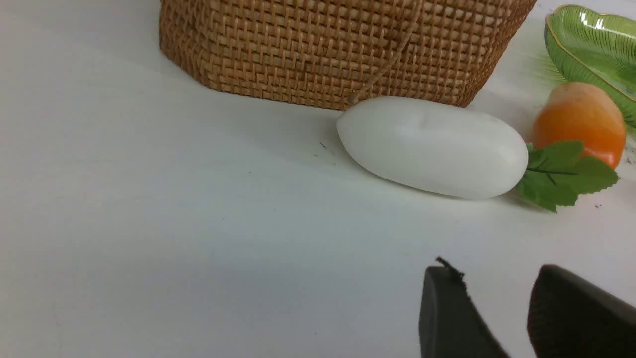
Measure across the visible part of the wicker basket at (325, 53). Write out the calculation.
Physical span ≈ 24.1 cm
Edges: (166, 54), (501, 54)
Span in pixels = 501 − 166 = 335 px
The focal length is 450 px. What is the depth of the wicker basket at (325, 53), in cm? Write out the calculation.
Depth = focal length × physical span ÷ span in pixels = 450 × 24.1 ÷ 335 = 32.4 cm
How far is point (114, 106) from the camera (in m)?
0.279
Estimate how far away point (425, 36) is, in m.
0.295
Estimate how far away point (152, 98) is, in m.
0.295
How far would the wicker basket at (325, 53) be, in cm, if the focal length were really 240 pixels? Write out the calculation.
Depth = focal length × physical span ÷ span in pixels = 240 × 24.1 ÷ 335 = 17.3 cm
